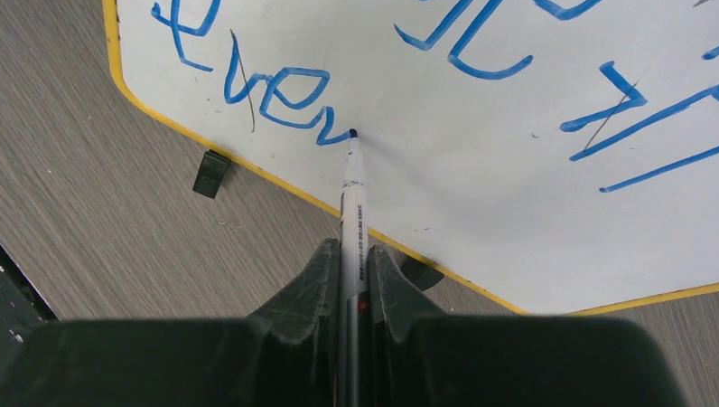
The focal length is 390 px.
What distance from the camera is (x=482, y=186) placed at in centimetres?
17.7

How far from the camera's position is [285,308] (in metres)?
0.084

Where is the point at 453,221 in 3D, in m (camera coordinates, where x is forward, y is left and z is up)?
(0.204, -0.049, -0.009)

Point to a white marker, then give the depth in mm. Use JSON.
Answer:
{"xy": [353, 191], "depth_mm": 148}

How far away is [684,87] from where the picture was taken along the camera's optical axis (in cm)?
11.4

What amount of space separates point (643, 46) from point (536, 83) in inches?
1.17

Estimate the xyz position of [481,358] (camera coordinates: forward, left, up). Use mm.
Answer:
(32, -10, -13)

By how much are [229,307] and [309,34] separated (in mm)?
187

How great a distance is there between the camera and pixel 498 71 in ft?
0.425

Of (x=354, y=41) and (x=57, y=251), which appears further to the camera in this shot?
(x=57, y=251)

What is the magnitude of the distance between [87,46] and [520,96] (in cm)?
22.8

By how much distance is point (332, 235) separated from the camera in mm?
260

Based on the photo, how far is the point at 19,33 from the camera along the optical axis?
21.1 centimetres

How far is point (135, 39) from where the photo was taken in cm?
16.7

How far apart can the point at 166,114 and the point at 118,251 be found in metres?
0.097

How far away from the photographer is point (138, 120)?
228mm

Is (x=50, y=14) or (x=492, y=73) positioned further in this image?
(x=50, y=14)
